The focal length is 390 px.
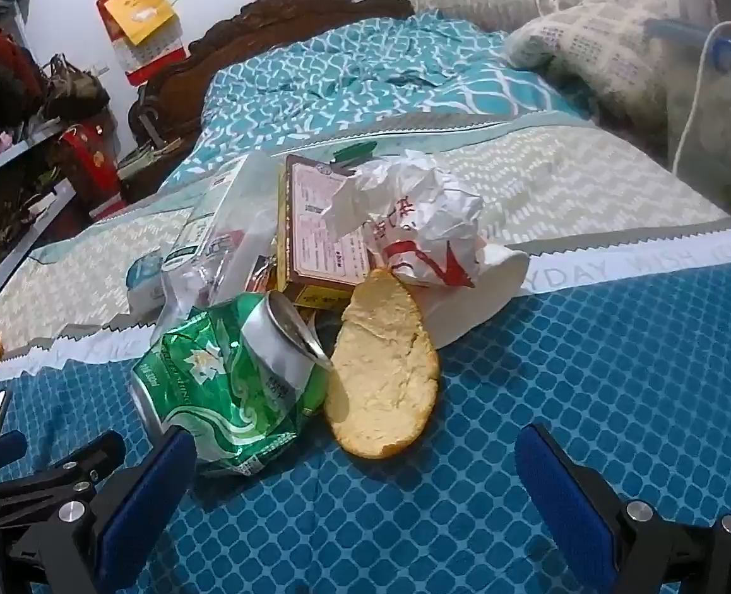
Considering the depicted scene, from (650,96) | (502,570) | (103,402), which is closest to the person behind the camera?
(502,570)

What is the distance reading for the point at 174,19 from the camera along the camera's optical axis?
5.357ft

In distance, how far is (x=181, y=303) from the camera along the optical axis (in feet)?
0.805

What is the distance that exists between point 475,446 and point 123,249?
1.801 feet

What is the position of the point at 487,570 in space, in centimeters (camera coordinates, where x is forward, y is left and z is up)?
(12.4, -5.1, -11.0)

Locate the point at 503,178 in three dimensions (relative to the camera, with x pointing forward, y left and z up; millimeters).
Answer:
(389, -148, 129)

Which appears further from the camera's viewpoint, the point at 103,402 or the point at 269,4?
the point at 269,4

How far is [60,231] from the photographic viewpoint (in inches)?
56.43

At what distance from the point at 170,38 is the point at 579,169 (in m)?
2.338

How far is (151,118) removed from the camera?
1.874 meters

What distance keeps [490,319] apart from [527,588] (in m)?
0.155

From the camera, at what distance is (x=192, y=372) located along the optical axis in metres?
0.192

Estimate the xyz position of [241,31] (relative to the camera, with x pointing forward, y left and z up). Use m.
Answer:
(1.789, 0.695, 1.554)

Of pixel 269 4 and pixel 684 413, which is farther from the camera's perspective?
pixel 269 4

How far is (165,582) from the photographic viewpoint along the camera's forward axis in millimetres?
139

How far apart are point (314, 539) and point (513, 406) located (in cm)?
11.7

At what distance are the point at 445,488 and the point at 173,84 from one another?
7.973 ft

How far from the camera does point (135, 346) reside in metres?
0.299

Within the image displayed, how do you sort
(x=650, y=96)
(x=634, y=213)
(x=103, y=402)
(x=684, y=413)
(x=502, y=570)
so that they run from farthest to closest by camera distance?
(x=650, y=96)
(x=634, y=213)
(x=103, y=402)
(x=684, y=413)
(x=502, y=570)

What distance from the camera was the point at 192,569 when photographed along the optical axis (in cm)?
14.5

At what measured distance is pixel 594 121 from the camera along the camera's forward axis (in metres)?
0.617

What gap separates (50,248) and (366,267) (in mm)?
794

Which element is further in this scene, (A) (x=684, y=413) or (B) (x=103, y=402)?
(B) (x=103, y=402)
